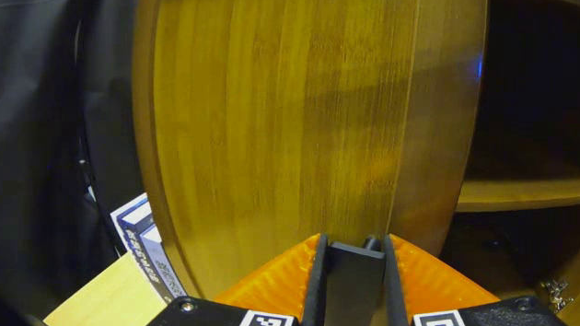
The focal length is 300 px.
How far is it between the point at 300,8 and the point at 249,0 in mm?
38

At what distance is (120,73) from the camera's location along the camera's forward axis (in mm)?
566

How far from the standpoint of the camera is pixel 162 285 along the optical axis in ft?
1.33

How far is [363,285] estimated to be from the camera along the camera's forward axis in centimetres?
14.2

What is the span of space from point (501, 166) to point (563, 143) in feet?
0.59

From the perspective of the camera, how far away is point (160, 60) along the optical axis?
8.45 inches

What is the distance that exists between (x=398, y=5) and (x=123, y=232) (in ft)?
1.39

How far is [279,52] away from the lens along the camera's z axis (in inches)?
6.30

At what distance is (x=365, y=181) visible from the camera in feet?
0.55

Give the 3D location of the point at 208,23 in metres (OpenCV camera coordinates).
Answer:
(-0.062, -0.104, 0.177)

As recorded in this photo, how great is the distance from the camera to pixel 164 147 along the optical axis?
0.24 metres

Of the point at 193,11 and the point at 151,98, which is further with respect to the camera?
the point at 151,98

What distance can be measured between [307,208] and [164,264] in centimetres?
28.5

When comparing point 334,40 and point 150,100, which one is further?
point 150,100

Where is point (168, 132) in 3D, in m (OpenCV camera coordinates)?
(-0.104, -0.024, 0.236)

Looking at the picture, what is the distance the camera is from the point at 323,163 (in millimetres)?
177

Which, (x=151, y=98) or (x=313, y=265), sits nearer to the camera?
(x=313, y=265)
